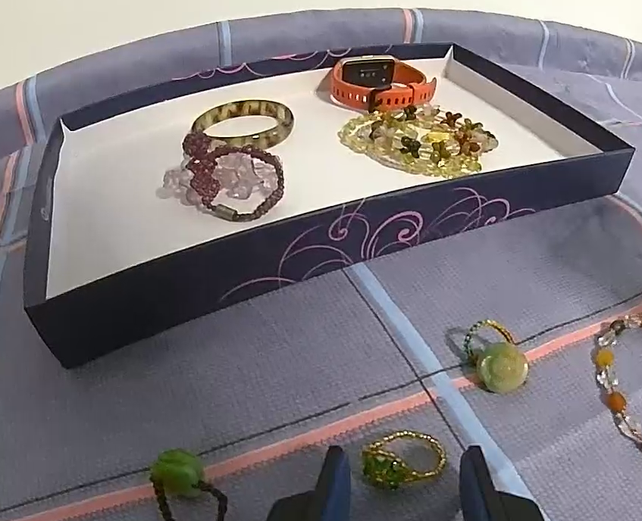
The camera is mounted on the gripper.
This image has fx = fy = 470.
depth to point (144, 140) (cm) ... 27.5
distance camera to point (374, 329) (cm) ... 16.2
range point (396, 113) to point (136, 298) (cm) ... 19.2
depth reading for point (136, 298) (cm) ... 15.0
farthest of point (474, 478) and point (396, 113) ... point (396, 113)
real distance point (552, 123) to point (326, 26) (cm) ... 21.3
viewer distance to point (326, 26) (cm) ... 37.5
